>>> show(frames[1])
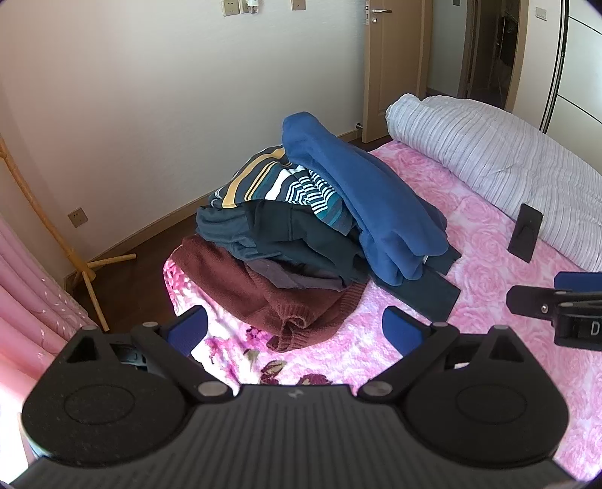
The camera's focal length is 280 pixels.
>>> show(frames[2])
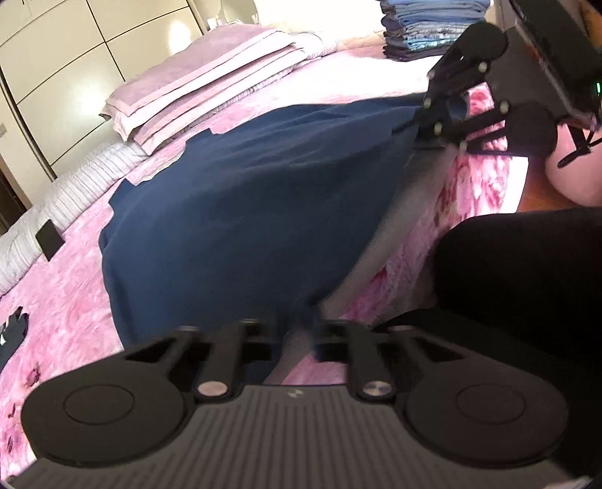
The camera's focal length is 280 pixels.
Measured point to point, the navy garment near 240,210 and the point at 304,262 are 108 millimetres apart.
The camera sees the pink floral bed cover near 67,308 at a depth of 307 millimetres.
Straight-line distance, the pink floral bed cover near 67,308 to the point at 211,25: 2298 millimetres.
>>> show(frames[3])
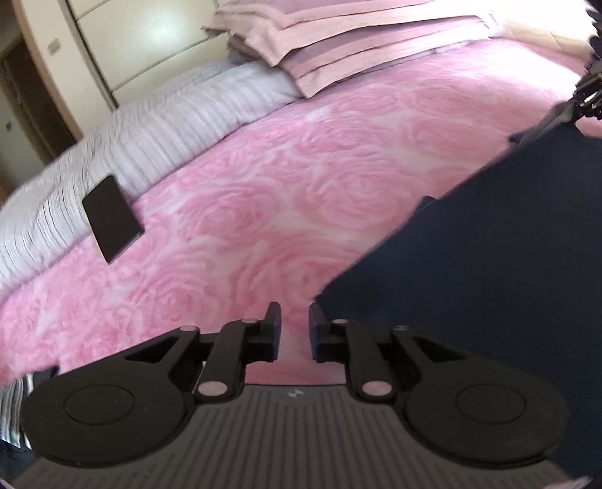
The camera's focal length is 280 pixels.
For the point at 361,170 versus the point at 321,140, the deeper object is the point at 321,140.
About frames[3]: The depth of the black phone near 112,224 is 350 millimetres.
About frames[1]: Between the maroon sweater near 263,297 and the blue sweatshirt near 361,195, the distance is 230 millimetres.
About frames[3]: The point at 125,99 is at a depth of 1246 millimetres.
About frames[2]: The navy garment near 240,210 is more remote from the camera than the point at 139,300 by 47 millimetres.
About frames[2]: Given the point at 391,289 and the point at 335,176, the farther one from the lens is the point at 335,176.
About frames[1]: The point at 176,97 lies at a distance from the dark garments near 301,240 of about 922 millimetres.
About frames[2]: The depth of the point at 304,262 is 200 millimetres.
